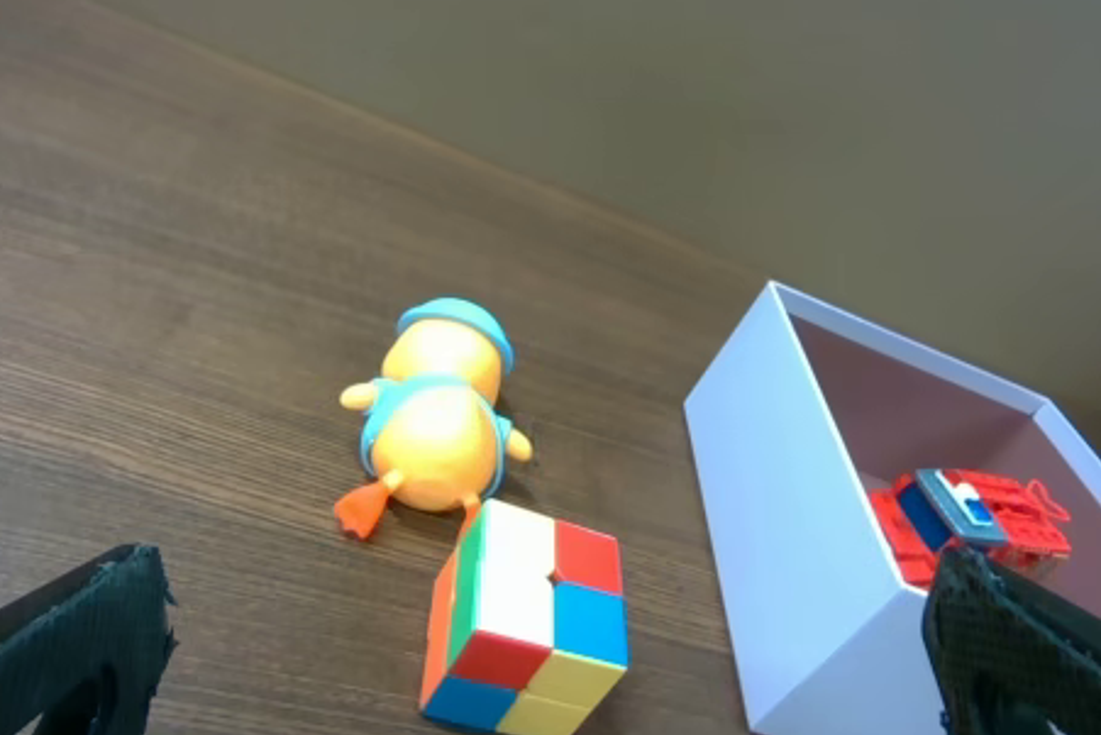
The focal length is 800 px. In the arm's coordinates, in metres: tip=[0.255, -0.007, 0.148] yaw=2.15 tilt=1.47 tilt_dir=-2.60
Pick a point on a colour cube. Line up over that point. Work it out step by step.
Colour cube: at (530, 621)
Going straight down, the gripper lands: below the image
Gap right in the image: about 0.046 m
Gap up in the image: about 0.082 m
Image right, in the arm's axes = (cos(yaw), sin(yaw)) = (cos(2.15), sin(2.15)) = (-0.547, 0.837)
Image up, in the arm's axes = (-sin(yaw), cos(yaw)) = (-0.837, -0.547)
Move = gap right * image right + gap up * image up = 0.046 * (-0.547, 0.837) + 0.082 * (-0.837, -0.547) = (-0.094, -0.006) m
New position = tip + move = (0.255, -0.007) + (-0.094, -0.006) = (0.161, -0.013) m
Distance to move = sqrt((-0.094)^2 + (-0.006)^2) = 0.094 m
Lined up before moving (within 0.02 m)? 0.094 >= 0.02, so no
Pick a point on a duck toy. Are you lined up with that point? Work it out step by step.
Duck toy: at (433, 423)
Going straight down, the gripper lands: below the image
Gap right in the image: about 0.007 m
Gap up in the image: about 0.161 m
Image right, in the arm's axes = (cos(yaw), sin(yaw)) = (cos(2.15), sin(2.15)) = (-0.547, 0.837)
Image up, in the arm's axes = (-sin(yaw), cos(yaw)) = (-0.837, -0.547)
Move = gap right * image right + gap up * image up = 0.007 * (-0.547, 0.837) + 0.161 * (-0.837, -0.547) = (-0.139, -0.082) m
New position = tip + move = (0.255, -0.007) + (-0.139, -0.082) = (0.116, -0.089) m
Distance to move = sqrt((-0.139)^2 + (-0.082)^2) = 0.161 m
Lined up (within 0.02 m)? 0.161 >= 0.02, so no
